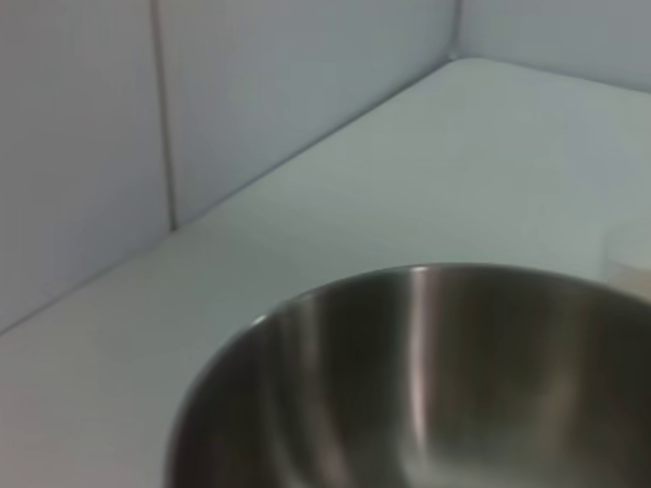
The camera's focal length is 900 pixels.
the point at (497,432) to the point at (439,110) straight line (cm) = 41
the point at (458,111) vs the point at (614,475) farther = point at (458,111)
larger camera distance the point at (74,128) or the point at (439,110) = point at (439,110)
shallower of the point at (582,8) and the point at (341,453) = point at (341,453)
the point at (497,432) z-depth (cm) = 40
